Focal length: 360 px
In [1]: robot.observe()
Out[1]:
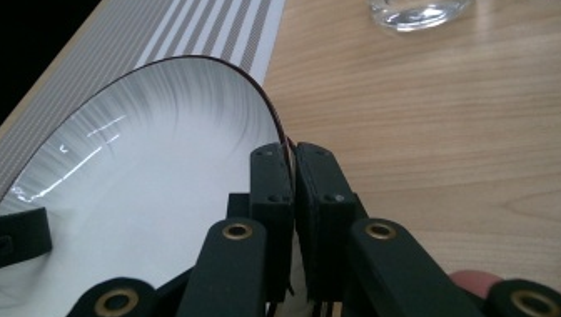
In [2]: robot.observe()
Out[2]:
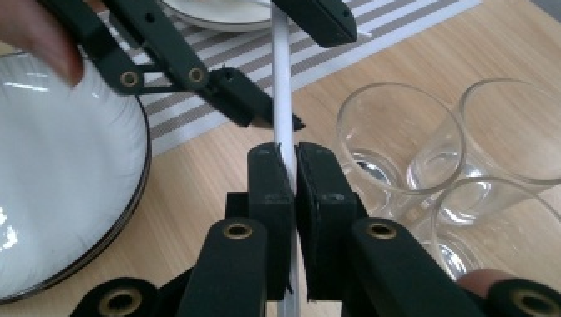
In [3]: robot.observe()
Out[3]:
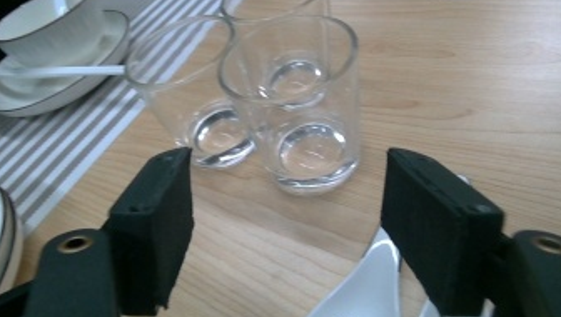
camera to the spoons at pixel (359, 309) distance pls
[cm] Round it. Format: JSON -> {"result_cm": 17}
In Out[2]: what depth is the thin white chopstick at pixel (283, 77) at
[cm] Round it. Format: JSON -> {"result_cm": 13}
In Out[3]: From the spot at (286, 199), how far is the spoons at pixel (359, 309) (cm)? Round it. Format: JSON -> {"result_cm": 8}
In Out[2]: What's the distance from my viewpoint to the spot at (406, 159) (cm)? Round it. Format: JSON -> {"result_cm": 28}
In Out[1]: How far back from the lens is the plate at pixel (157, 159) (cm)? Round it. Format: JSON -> {"result_cm": 18}
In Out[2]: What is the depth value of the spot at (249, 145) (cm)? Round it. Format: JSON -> {"result_cm": 29}
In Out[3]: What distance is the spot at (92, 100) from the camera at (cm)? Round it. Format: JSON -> {"result_cm": 36}
